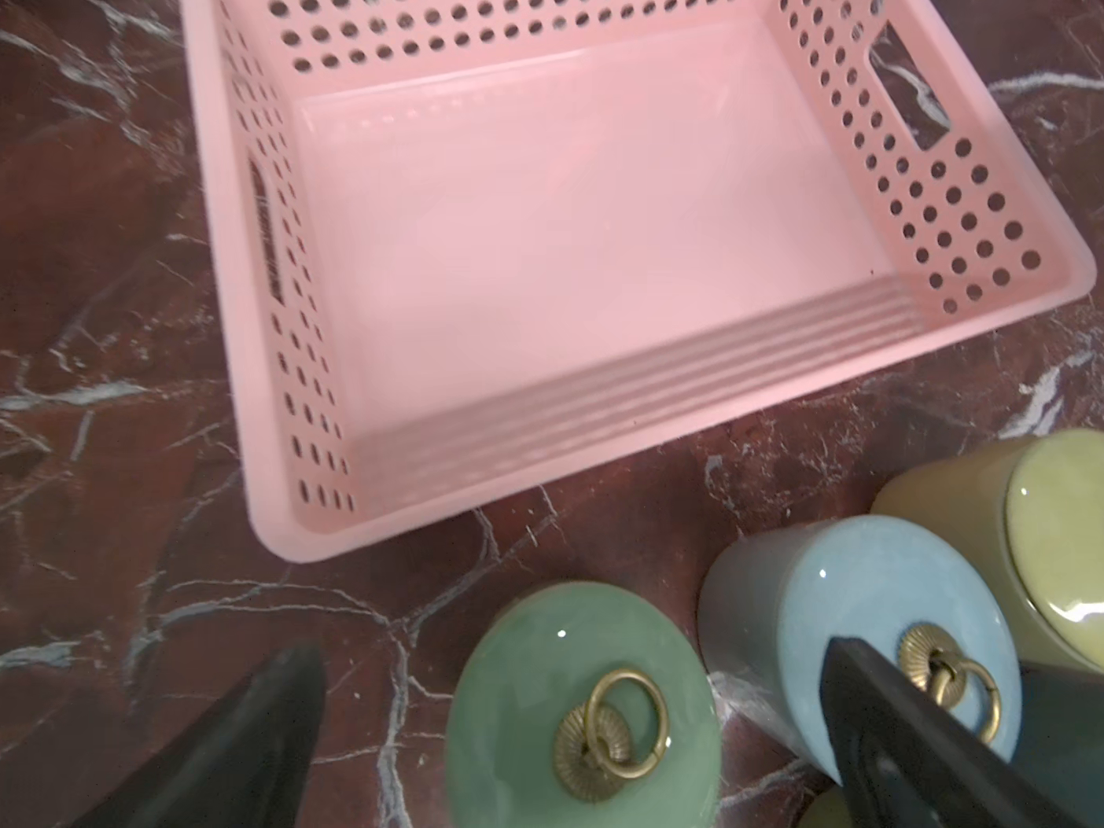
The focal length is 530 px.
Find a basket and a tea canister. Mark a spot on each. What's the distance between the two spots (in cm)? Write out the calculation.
Basket: pixel (584, 205), depth ≈ 30.3 cm
Tea canister: pixel (579, 654), depth ≈ 15.2 cm
Difference in the image plane ≈ 16.3 cm
Depth difference = 30.3 − 15.2 = 15.1 cm
Distance = √(difference in the image plane² + depth difference²) = √(16.3² + 15.1²) = 22.2 cm
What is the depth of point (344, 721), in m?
0.22
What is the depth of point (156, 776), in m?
0.06
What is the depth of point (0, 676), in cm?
21.0
